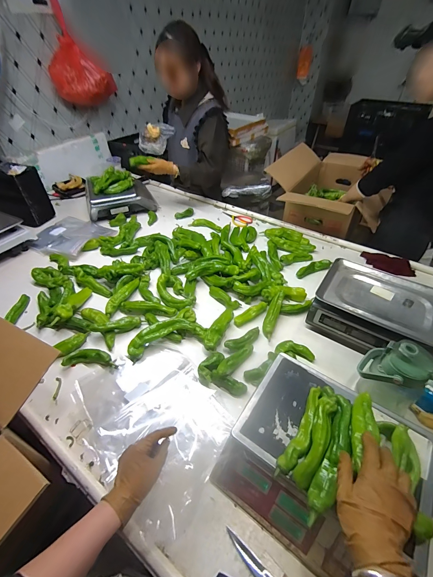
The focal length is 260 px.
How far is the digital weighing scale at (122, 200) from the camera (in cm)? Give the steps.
Endpoints: (87, 210), (155, 199)
True size ≈ 35.9 cm
Apparent size = √((155 − 87)² + (210 − 199)²) = 69 px
Depth = focal length × true size / apparent size = 260 × 35.9 / 69 = 135.3 cm
